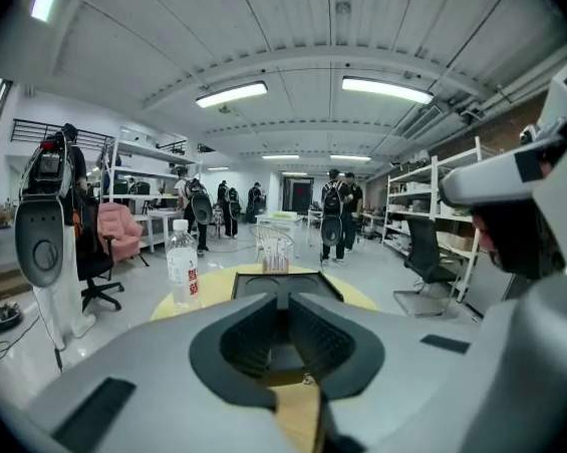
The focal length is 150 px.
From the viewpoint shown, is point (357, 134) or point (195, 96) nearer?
point (195, 96)

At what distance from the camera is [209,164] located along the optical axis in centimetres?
491.7

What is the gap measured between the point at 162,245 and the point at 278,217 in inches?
95.68

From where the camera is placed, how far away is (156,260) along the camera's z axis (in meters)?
1.923

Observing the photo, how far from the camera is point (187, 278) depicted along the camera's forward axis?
0.266 meters

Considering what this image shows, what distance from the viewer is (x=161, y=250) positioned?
7.582ft

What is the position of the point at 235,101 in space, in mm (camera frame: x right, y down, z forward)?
(-917, -2331, 2268)

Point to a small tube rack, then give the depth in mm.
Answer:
[276,257], 570 mm

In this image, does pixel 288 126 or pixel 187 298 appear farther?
pixel 288 126

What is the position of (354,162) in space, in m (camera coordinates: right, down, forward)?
(2.374, -2.120, 4.519)

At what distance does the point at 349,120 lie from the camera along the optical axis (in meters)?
2.663

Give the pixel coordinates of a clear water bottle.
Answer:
[183, 266]

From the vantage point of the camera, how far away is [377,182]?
4.669m

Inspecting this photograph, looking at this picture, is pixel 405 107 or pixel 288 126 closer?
pixel 405 107

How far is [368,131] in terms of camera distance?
2.680 m

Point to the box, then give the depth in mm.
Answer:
(311, 283), 380 mm

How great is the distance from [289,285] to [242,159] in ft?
16.826

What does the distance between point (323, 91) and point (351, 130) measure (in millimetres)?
1208

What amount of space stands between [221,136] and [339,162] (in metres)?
3.664

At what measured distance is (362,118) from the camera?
97.87 inches
